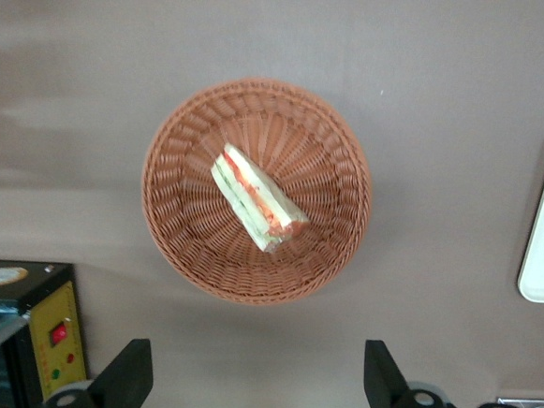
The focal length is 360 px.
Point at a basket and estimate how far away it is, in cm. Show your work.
Position in the image: (172, 234)
Edges: (175, 110), (338, 272)
Size in the image = √((338 − 175)² + (272 − 110)²) = 230 px
Actual size ≈ 29.1 cm
Depth = focal length × actual size ÷ size in the image = 360 × 29.1 ÷ 230 = 45.5 cm
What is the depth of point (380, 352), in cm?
13.3
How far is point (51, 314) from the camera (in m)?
0.500
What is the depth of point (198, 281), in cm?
50.1
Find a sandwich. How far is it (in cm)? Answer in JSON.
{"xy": [257, 198], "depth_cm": 42.0}
